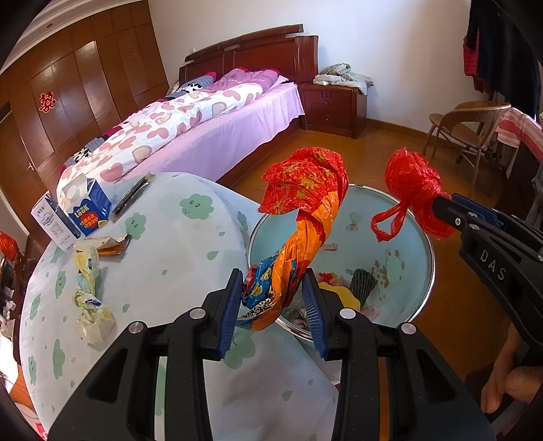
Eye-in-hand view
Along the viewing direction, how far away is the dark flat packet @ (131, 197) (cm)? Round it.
About 33 centimeters

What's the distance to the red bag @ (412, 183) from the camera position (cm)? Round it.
About 14 centimeters

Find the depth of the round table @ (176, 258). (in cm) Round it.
About 22 centimeters

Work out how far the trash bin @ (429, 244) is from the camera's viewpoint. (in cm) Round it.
About 19 centimeters

